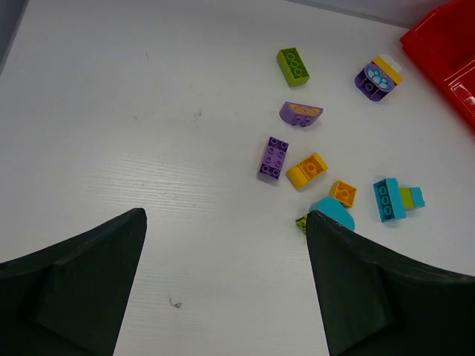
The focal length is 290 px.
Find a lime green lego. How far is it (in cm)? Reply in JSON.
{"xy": [289, 59], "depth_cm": 48.6}
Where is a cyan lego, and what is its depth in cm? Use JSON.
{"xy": [387, 188], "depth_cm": 44.1}
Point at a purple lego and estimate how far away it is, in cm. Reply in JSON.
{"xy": [276, 148], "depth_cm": 43.3}
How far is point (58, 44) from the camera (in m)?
0.443
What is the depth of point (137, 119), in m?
0.427
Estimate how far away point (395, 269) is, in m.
0.073
